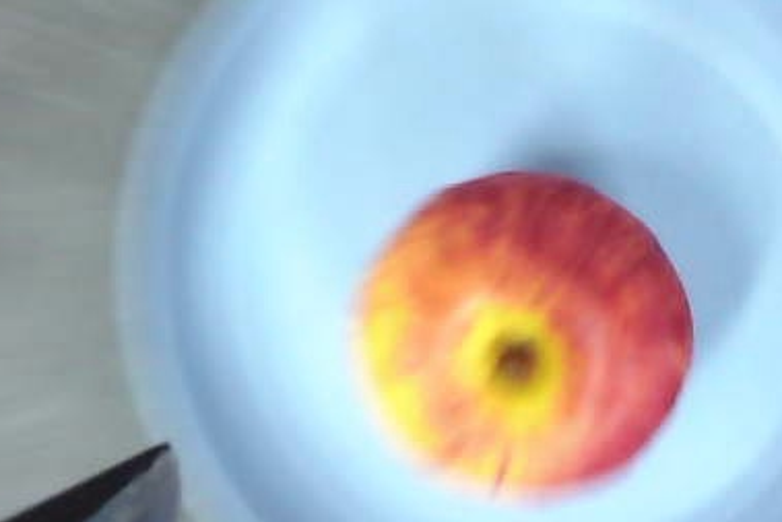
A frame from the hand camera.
How far does the plate at column 599, row 15 sit from the gripper fingertips? (Unit: mm) Just the number.
151
how far do my fingers have to go to hit the apple at column 525, row 318, each way
(Unit: mm)
3 right, 1 up and 52 forward
